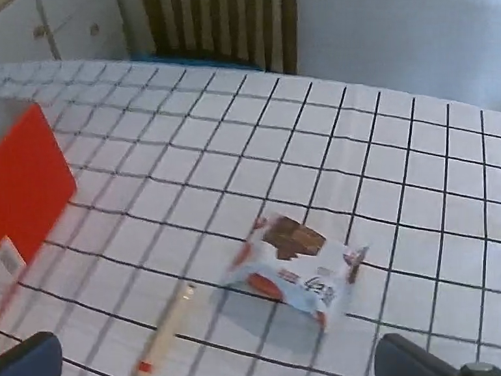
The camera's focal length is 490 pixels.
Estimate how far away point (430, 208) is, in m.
0.377
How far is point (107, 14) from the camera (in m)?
1.137
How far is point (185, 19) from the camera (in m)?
1.153
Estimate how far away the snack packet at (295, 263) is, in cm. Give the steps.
Physical span: about 5.6 cm
Edges: (279, 300), (312, 229)
Span in pixels = sqrt((312 - 279)^2 + (300 - 229)^2) = 78 px
Distance = focal length * physical span / span in pixels = 490 * 5.6 / 78 = 35.2 cm
